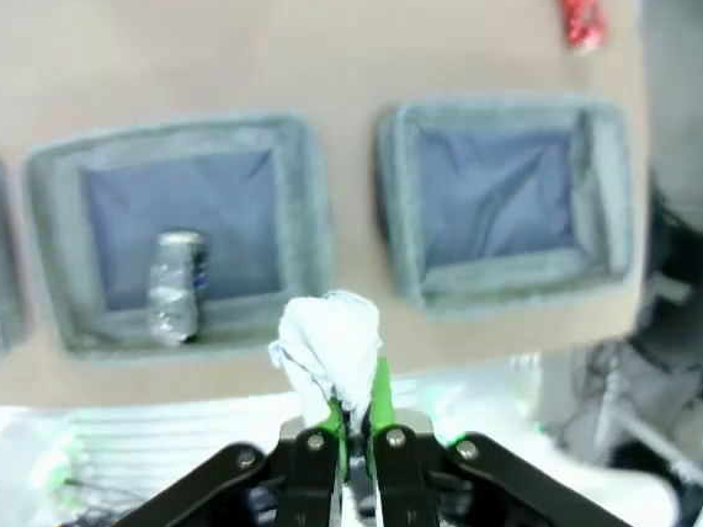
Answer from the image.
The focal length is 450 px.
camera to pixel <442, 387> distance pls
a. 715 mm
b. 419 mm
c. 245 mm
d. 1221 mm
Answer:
a
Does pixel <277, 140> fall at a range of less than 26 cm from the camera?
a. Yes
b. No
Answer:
b
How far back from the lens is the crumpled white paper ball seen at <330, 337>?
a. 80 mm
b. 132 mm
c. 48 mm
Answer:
b
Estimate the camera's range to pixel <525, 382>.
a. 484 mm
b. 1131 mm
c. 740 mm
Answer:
c
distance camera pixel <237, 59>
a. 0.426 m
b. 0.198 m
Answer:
a
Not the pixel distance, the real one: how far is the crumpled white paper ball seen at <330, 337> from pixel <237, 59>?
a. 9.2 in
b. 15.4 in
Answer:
b
